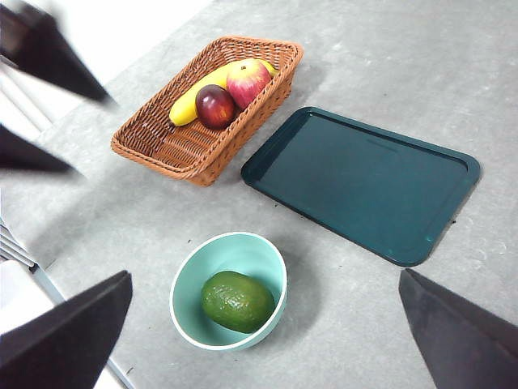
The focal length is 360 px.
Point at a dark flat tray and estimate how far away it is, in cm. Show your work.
Location: (365, 181)
Edge pixels: (277, 129), (454, 221)
Size in pixels = sqrt((454 - 277)**2 + (221 - 129)**2) = 199 px
Real size ~ 26.9 cm
Distance from the camera = focal length * real size / size in pixels = 360 * 26.9 / 199 = 48.7 cm
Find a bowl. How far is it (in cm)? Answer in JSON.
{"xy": [185, 313], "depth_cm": 35.7}
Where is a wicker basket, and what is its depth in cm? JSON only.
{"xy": [182, 154], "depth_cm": 56.5}
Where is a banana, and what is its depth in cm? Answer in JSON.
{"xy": [193, 94], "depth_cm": 57.9}
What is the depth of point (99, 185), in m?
0.591
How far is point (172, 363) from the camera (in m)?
0.380
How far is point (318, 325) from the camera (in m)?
0.362
